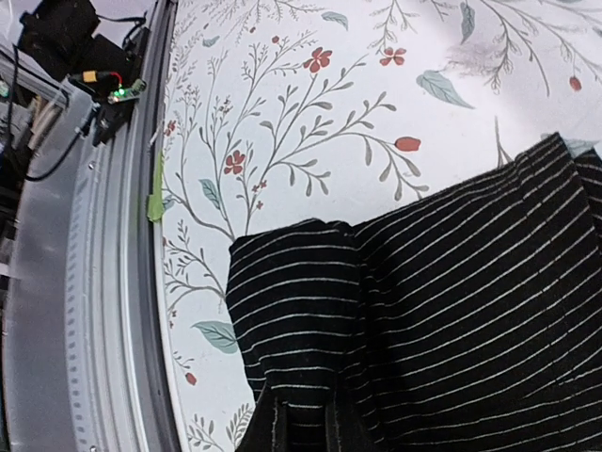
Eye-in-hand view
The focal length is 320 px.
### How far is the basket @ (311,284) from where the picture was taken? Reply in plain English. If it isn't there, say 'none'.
none

